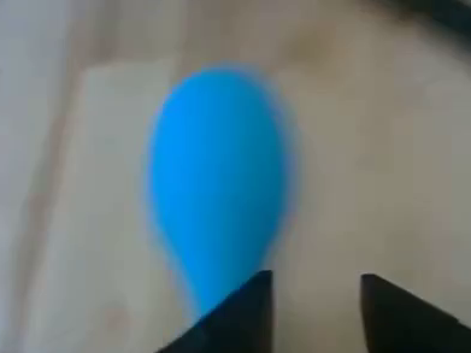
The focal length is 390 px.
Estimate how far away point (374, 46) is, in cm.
16.0
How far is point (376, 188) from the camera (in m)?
0.14
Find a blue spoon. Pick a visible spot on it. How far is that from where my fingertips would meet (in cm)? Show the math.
Where the fingertips would meet: at (317, 288), depth: about 11.0 cm
Blue spoon: at (218, 166), depth: about 15.3 cm
Ahead = object depth - fingertip depth = 15.3 - 11.0 = 4.3 cm
Right of the fingertips: about -3.5 cm
Down from the fingertips: about -4.0 cm
Total distance = sqrt(ahead^2 + right^2 + down^2) = sqrt(4.3^2 + (-3.5)^2 + (-4.0)^2) = 6.8 cm
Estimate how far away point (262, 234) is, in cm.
14.4
